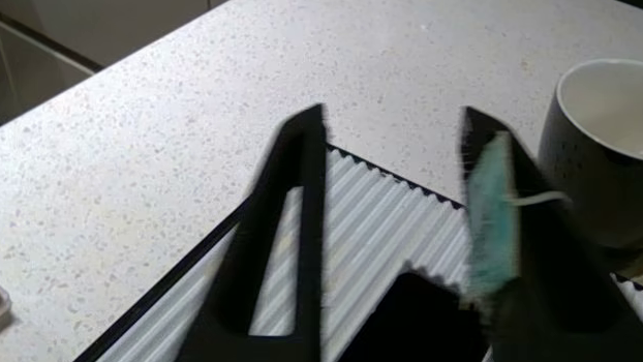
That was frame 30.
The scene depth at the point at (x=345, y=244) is 191 mm.
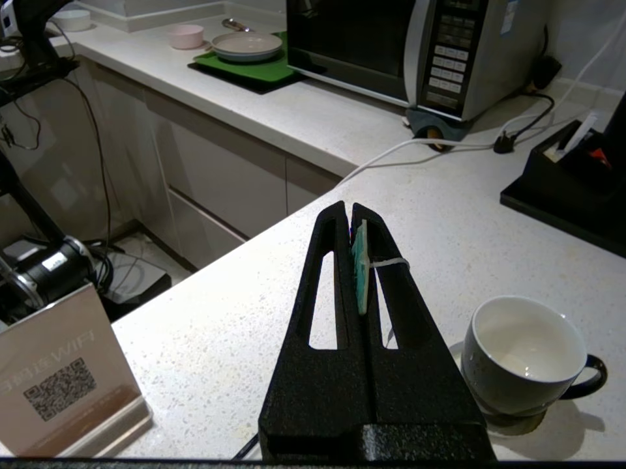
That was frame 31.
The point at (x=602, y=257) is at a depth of 578 mm.
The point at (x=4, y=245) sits 1455 mm from the camera.
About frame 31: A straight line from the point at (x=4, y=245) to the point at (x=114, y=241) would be 422 mm long.
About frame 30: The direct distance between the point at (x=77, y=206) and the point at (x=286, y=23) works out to 253 mm.
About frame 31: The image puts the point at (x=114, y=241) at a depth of 1820 mm.
